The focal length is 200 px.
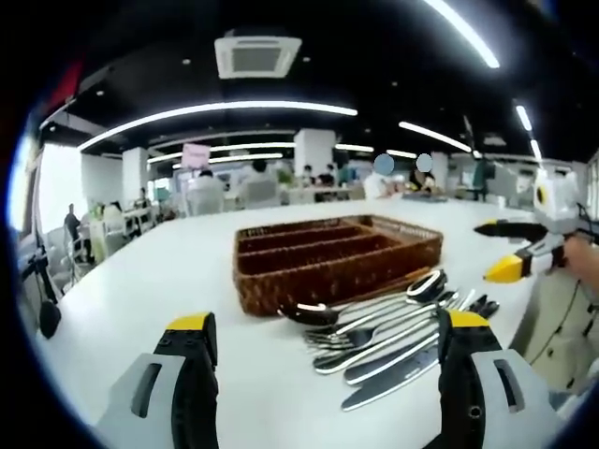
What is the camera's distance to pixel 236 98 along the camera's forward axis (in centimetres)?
278.6

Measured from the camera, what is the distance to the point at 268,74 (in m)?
1.997

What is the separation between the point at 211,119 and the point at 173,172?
155.1 cm

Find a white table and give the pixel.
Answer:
(141, 299)

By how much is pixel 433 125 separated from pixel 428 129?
181 mm

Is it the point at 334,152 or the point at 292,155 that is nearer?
the point at 334,152

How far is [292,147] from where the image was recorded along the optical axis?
465.9 cm

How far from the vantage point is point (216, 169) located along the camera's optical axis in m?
4.364

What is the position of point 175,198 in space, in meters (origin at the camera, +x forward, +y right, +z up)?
(2.950, -2.633, 0.594)

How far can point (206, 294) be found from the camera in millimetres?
245

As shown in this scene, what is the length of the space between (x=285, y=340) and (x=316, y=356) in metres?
0.037

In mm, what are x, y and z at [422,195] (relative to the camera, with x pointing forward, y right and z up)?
(1263, 745, 249)

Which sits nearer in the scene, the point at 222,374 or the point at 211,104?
the point at 222,374

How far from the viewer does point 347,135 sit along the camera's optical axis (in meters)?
4.247

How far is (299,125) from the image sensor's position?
13.660 ft

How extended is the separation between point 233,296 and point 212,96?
375.3 centimetres

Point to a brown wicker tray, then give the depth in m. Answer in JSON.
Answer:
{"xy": [337, 263], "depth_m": 0.232}

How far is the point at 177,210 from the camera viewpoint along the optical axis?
2.966 m

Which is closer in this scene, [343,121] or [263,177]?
[263,177]
